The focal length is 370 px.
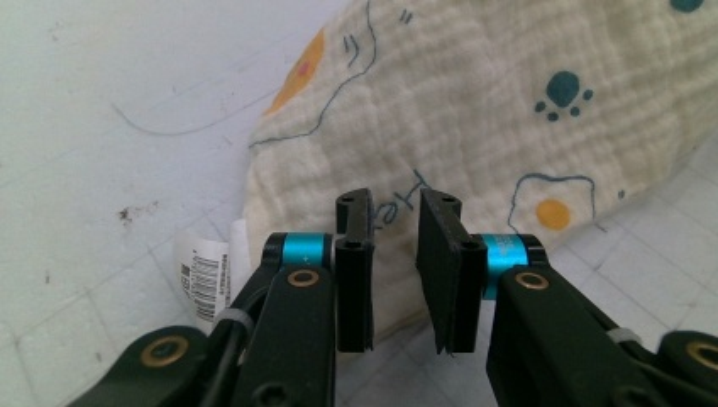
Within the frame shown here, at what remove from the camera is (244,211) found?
10.1 centimetres

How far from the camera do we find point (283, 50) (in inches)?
6.37

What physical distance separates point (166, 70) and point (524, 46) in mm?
140

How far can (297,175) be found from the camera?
0.10 meters

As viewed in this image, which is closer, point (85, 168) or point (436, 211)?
point (436, 211)

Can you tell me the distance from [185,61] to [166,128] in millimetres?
38

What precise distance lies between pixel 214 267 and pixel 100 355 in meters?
0.04

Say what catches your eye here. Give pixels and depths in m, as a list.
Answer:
- white barcode label (204,280): 0.090 m
- cloth (473,94): 0.113 m

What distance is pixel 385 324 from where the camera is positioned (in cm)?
9.8

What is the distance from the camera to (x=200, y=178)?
12.7 cm

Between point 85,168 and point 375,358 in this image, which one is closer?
point 375,358

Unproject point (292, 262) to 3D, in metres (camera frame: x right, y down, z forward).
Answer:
(-0.015, 0.013, 0.080)

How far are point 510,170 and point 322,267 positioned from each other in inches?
2.33

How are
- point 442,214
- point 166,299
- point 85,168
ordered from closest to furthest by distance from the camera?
point 442,214 < point 166,299 < point 85,168

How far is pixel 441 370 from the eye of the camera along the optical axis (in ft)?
0.32

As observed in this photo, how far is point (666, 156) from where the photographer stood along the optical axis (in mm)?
122

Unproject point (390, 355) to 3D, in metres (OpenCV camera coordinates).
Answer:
(0.008, 0.041, 0.099)

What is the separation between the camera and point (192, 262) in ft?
0.31
